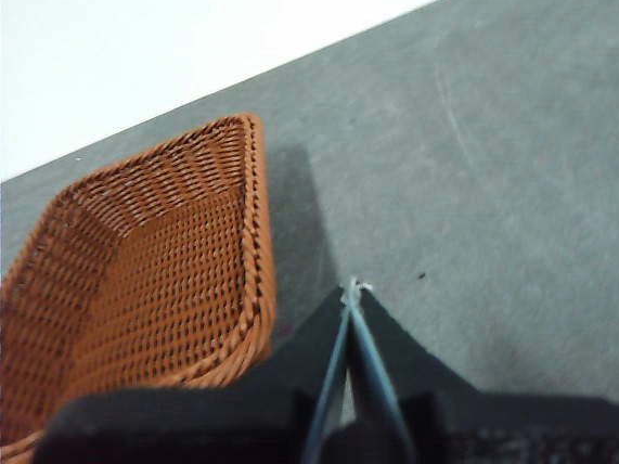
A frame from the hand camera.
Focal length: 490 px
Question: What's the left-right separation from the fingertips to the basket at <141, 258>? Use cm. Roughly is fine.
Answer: 17cm to the left

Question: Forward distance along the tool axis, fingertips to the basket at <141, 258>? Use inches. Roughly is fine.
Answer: 9in

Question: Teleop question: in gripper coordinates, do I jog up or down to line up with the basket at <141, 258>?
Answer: down

